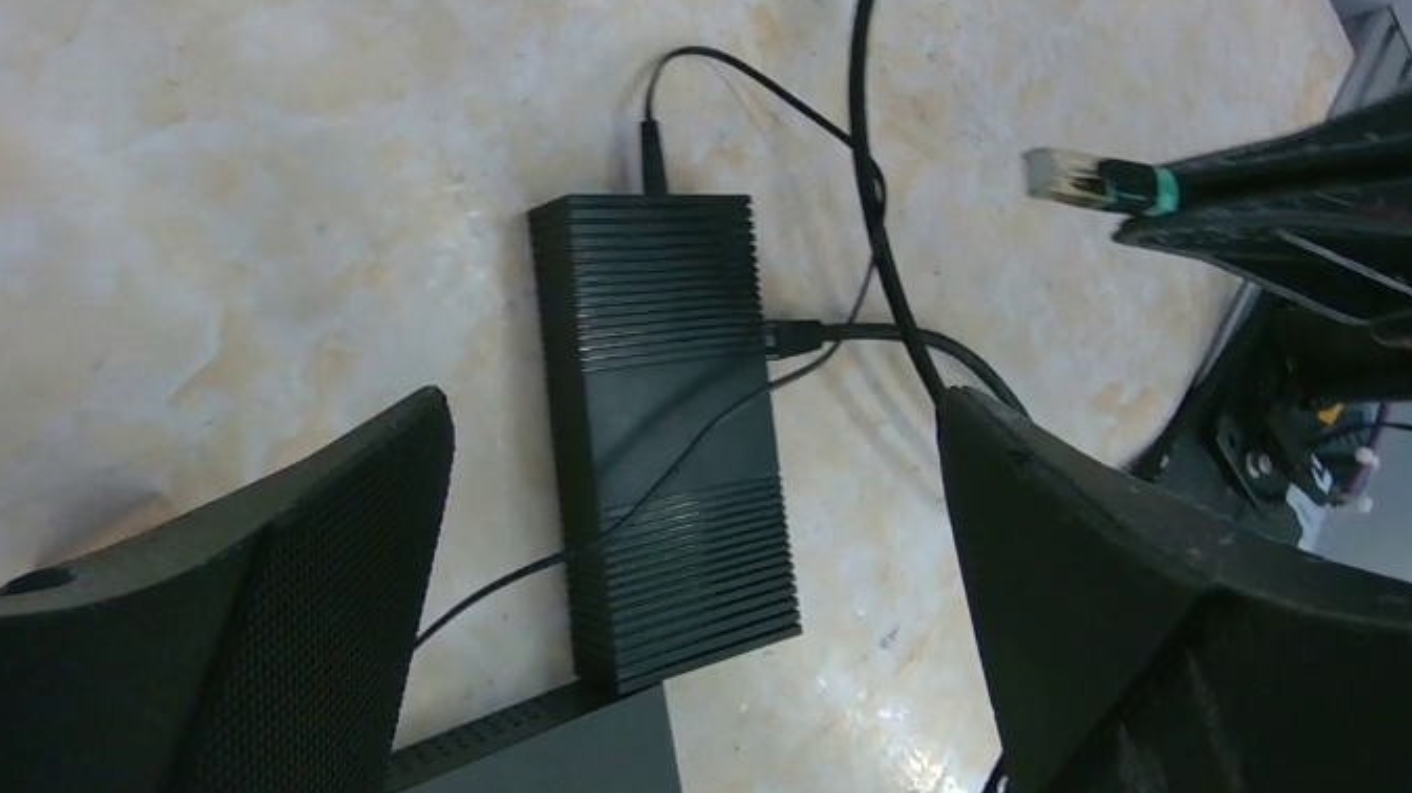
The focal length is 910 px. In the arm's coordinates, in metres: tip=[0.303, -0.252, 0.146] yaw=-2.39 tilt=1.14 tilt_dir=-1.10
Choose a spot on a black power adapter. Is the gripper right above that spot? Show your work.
Black power adapter: pixel (678, 571)
Going straight down, the gripper lands at: (466, 438)
Error right in the picture ≈ 0.056 m
Error up in the picture ≈ -0.038 m
Picture right, in the arm's axes = (cos(yaw), sin(yaw)) = (cos(-2.39), sin(-2.39)) = (-0.731, -0.683)
Picture up, in the arm's axes = (-sin(yaw), cos(yaw)) = (0.683, -0.731)
Move = error right * picture right + error up * picture up = 0.056 * (-0.731, -0.683) + (-0.038) * (0.683, -0.731) = (-0.067, -0.010) m
Target = tip + move = (0.303, -0.252) + (-0.067, -0.010) = (0.236, -0.262) m
Distance to move = sqrt((-0.067)^2 + (-0.010)^2) = 0.068 m
Lined up (within 0.02 m)? 0.068 >= 0.02, so no
